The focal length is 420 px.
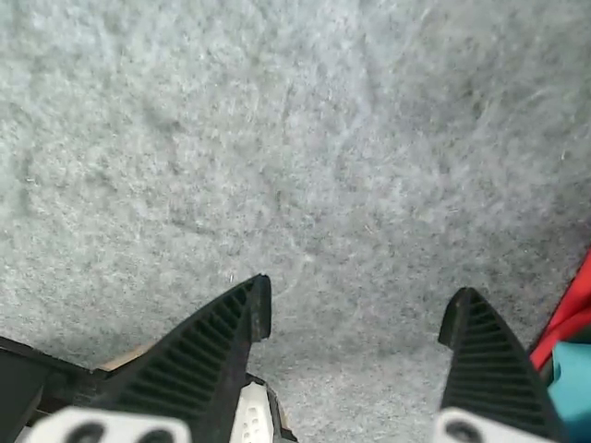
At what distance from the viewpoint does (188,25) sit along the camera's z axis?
160 mm

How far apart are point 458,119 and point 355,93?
4.4 cm

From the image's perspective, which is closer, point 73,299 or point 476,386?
point 476,386

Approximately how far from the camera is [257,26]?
0.159 metres

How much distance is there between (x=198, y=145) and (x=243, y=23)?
0.180ft

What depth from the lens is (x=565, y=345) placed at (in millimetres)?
190

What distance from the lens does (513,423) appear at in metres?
0.077

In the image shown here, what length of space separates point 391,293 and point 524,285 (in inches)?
2.65

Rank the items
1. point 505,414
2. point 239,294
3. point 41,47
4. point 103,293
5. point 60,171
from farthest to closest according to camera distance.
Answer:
point 103,293, point 60,171, point 41,47, point 239,294, point 505,414

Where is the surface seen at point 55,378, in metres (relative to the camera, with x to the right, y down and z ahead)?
(-0.162, 0.102, 0.271)

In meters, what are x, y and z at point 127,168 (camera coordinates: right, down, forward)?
(-0.082, -0.025, 0.194)

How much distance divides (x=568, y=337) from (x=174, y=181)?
0.208m

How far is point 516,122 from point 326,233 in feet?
0.315

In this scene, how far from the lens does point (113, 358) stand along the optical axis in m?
0.265

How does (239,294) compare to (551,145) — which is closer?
(239,294)

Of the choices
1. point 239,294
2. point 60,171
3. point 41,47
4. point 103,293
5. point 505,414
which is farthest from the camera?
point 103,293

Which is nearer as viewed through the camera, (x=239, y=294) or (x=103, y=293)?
(x=239, y=294)

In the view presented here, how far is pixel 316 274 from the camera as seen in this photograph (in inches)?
8.67

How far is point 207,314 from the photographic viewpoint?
0.108 meters

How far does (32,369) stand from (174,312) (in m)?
0.108

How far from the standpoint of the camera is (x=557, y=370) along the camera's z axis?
0.193 metres

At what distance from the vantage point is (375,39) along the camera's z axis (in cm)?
15.9

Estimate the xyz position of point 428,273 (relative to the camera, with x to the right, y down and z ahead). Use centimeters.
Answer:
(6.4, 2.7, 21.6)
